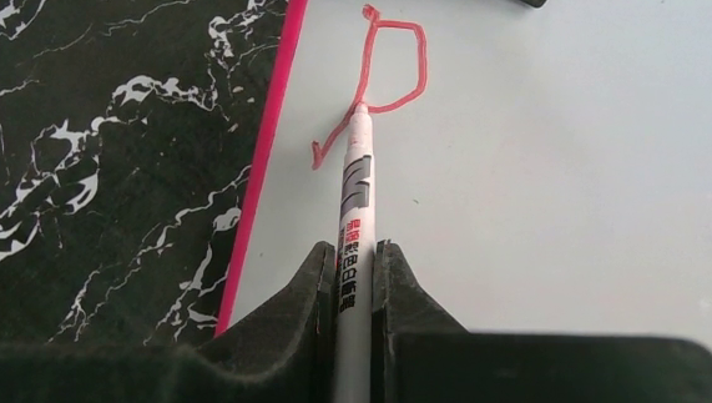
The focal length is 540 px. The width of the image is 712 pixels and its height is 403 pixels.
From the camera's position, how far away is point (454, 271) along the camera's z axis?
256 mm

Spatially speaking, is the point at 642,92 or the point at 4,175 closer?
the point at 642,92

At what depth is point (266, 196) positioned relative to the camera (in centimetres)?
22.6

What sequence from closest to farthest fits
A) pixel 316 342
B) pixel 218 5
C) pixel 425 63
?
pixel 316 342, pixel 425 63, pixel 218 5

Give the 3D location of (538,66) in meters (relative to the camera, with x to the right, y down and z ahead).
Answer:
(0.066, -0.049, 0.191)

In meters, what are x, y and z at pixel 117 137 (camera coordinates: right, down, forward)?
(-0.155, -0.042, 0.360)

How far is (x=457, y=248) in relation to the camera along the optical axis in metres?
0.247

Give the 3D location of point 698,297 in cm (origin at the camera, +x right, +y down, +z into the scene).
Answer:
(17.9, 5.0, 27.1)

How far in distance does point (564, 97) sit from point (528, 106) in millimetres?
14

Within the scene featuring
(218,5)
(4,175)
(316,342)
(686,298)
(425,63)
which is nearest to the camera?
(316,342)

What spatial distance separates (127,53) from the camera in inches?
14.62

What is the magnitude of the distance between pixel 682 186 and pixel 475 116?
102 millimetres

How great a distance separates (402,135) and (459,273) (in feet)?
0.273

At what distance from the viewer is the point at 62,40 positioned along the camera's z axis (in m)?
0.363

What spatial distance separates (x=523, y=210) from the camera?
23.4 centimetres

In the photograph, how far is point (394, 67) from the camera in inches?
7.54

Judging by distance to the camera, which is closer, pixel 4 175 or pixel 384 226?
pixel 384 226

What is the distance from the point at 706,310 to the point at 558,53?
18.3 cm

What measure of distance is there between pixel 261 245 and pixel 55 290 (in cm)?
17.1

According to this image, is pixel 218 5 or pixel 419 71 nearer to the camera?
pixel 419 71

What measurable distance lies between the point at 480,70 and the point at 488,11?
0.022m

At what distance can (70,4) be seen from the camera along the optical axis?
1.207ft

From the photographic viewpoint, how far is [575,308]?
0.903 ft
